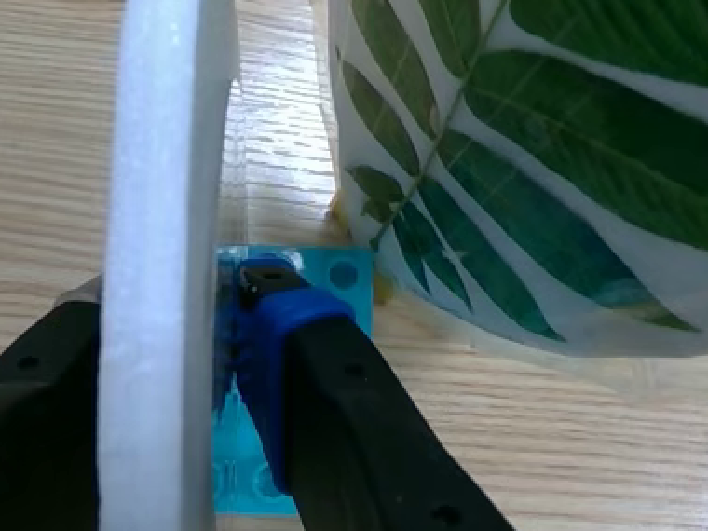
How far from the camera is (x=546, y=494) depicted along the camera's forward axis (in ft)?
0.696

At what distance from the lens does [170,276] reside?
6.4cm

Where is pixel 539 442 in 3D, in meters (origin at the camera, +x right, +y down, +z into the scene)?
(0.053, 0.051, 0.215)

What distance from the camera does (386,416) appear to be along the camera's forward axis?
83mm

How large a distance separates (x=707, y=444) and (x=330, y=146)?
143 mm

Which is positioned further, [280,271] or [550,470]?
[550,470]

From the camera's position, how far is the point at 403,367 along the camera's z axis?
21.0 cm

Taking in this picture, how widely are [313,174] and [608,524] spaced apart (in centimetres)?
13.1

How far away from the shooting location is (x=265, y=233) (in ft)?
0.687

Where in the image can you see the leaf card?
[608, 66]

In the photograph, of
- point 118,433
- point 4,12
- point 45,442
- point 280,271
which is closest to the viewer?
point 118,433

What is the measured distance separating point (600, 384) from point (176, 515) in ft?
0.601

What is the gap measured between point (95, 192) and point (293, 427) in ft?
0.409

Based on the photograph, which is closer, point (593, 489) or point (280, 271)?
point (280, 271)

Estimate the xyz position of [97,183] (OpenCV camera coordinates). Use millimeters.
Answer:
(-73, -23, 202)

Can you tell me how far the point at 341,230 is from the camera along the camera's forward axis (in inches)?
8.42

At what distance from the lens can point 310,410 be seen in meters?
0.094

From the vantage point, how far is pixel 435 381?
8.33 inches
